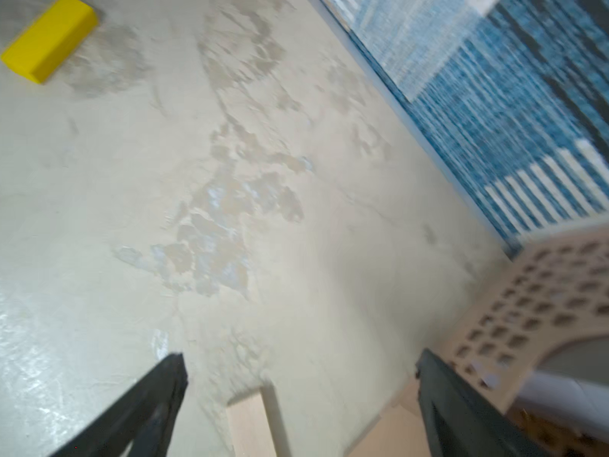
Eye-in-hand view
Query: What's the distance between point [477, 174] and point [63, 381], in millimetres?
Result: about 467 mm
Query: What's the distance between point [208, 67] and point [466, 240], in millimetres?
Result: about 358 mm
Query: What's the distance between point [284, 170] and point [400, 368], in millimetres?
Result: about 223 mm
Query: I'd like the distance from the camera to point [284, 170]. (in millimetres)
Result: about 280 mm
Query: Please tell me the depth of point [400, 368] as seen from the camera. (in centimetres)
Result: about 25.5 cm
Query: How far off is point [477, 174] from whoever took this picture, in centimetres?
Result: about 33.4 cm
